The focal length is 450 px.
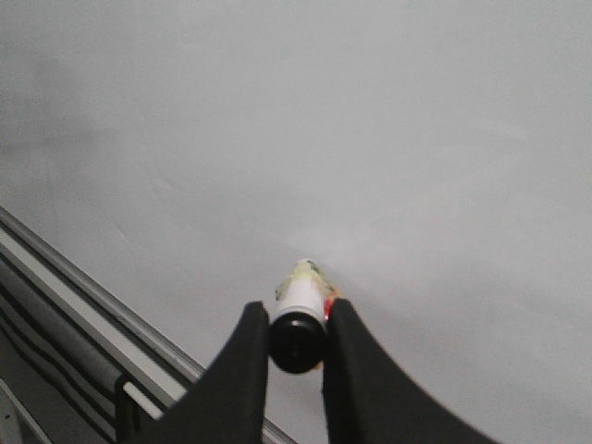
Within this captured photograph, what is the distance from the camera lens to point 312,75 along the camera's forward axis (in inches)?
8.76

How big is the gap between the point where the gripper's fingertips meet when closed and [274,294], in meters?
0.169

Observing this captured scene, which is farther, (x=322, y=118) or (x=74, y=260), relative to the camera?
(x=74, y=260)

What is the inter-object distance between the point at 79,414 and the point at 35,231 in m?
0.243

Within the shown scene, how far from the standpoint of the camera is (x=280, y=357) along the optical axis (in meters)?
0.108

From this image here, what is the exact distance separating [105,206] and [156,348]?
129mm

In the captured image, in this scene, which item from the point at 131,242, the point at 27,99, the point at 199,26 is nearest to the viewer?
the point at 199,26

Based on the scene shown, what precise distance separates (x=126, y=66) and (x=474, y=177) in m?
0.246

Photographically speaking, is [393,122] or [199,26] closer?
[393,122]

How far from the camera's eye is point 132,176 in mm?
349

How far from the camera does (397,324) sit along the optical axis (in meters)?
0.232

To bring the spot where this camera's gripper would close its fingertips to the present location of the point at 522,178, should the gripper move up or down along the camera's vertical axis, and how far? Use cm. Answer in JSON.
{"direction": "up", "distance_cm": 4.5}

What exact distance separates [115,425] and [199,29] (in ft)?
1.477

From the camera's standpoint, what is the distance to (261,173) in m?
0.262

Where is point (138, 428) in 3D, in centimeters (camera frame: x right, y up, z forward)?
(-18.6, -24.9, 52.6)

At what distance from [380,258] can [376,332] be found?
0.044 m

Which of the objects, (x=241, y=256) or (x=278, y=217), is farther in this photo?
(x=241, y=256)

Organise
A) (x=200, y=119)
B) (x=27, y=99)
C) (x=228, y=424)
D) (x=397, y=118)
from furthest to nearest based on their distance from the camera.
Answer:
(x=27, y=99) → (x=200, y=119) → (x=397, y=118) → (x=228, y=424)

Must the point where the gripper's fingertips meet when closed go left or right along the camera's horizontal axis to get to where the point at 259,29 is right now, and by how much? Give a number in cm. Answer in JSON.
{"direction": "left", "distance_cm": 2.2}

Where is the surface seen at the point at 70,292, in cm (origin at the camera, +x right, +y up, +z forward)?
(-25.3, -8.9, 50.4)

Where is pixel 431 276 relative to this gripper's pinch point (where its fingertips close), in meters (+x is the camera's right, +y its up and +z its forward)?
(0.061, 0.002, 0.095)

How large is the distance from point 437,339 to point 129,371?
1.102ft

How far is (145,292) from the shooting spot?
0.386 metres

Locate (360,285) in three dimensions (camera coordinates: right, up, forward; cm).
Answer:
(3.2, -3.9, 24.0)

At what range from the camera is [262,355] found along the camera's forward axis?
0.087 meters

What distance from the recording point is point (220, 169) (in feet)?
0.926

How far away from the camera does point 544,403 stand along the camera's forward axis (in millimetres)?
196
